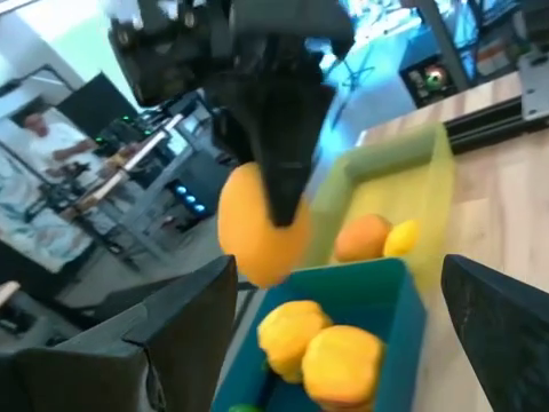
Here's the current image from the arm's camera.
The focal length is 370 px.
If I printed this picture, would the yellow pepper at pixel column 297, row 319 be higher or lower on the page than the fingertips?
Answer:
In the picture, the yellow pepper at pixel column 297, row 319 appears lower than the fingertips.
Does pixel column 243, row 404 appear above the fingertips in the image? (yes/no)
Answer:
No.
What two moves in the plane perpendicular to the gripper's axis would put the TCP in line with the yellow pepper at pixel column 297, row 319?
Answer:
Move the gripper 0.019 meters left and 0.185 meters down.
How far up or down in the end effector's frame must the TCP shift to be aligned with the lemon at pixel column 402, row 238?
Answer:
The gripper's vertical error to the lemon at pixel column 402, row 238, expressed in its own frame, is 0.119 meters down.
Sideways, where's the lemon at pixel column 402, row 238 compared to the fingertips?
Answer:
Approximately 0.098 meters right.
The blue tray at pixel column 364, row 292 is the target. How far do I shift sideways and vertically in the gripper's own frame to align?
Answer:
The sideways and vertical offset from the gripper's axis to the blue tray at pixel column 364, row 292 is 0.056 meters right and 0.179 meters down.
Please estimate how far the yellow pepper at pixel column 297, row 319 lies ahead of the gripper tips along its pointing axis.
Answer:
Around 0.228 meters forward.
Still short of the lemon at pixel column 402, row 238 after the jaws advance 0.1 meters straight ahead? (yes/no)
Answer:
Yes.
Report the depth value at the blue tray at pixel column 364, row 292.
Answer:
It's roughly 0.425 meters from the lens.
